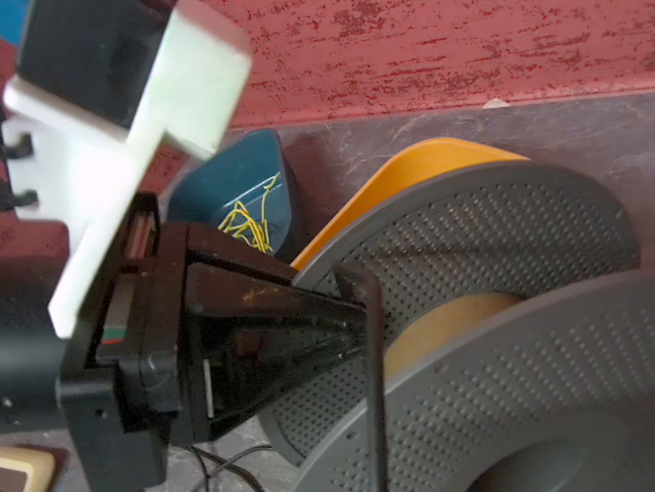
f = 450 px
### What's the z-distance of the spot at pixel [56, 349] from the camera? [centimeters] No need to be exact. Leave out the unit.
14

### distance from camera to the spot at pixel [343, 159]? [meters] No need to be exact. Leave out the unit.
0.58

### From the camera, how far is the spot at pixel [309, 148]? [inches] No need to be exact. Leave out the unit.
25

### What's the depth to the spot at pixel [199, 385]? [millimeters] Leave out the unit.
151

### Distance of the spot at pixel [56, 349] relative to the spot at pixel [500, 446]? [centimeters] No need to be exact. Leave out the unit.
15

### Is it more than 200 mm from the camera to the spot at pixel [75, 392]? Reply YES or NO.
NO

